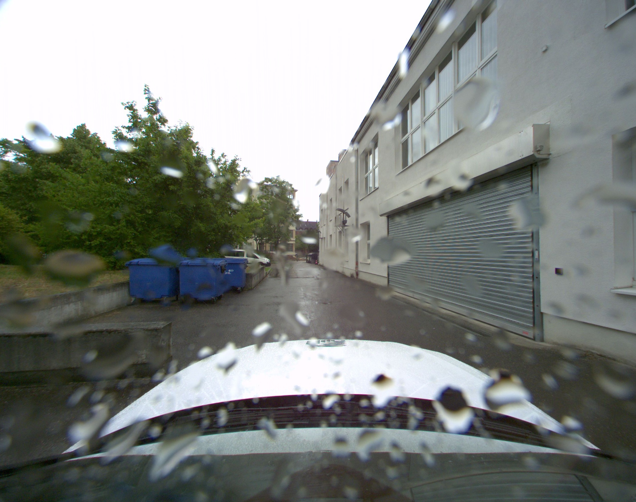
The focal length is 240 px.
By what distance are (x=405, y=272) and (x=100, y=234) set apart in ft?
43.1

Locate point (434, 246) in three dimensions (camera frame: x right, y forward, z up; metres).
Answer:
(3.38, 7.18, 0.10)

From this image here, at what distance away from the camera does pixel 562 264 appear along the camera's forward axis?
3919mm

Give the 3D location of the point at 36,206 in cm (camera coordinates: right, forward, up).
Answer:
(-2304, 1920, 346)

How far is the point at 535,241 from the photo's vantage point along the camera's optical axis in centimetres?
428

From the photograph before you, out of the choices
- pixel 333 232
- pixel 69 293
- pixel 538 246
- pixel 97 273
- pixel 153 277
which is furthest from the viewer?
pixel 333 232

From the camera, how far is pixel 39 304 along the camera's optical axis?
14.2 feet

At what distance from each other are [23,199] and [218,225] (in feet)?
69.0

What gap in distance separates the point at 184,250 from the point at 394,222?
1035 centimetres

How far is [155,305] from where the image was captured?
689cm

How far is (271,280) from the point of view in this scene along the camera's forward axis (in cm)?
1412

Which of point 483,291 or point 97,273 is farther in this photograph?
point 97,273

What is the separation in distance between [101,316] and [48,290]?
1.22 meters

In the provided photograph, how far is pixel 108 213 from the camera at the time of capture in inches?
375

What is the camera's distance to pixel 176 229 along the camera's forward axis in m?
12.5

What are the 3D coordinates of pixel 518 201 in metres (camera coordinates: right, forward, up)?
(3.79, 4.61, 0.92)

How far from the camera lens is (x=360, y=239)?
14.5 metres

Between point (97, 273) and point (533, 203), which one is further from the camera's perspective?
point (97, 273)

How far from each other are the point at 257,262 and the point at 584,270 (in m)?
22.5

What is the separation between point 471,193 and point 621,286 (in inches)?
121

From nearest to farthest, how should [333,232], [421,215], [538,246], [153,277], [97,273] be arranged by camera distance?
[538,246], [153,277], [421,215], [97,273], [333,232]

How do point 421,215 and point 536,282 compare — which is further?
point 421,215

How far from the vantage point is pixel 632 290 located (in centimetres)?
322
